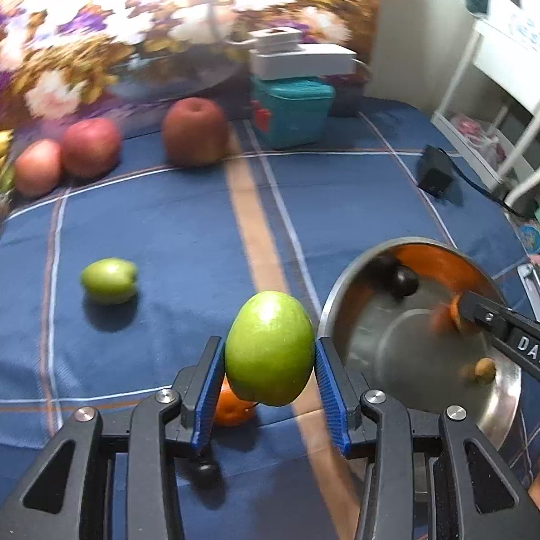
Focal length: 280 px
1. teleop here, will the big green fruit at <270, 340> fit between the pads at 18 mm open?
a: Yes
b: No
b
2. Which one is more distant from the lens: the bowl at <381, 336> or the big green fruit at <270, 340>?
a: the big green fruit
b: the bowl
b
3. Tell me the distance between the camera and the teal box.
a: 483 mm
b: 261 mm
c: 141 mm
b
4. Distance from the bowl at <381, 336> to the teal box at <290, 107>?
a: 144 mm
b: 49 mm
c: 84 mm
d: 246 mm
d
